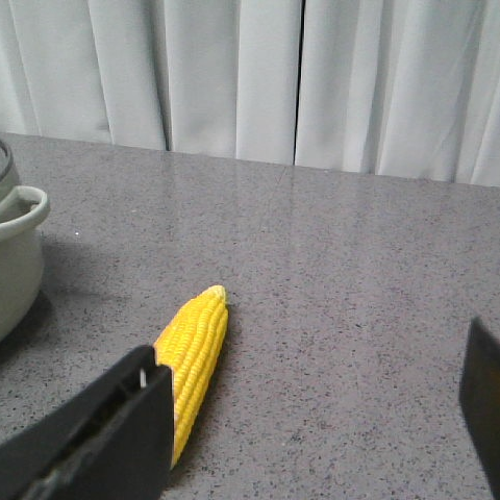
* **the pot side handle fingertip range:** 0.35 meters
* **required lateral move for the yellow corn:** left
* **gripper advance needed to reach the yellow corn:** 0.22 meters
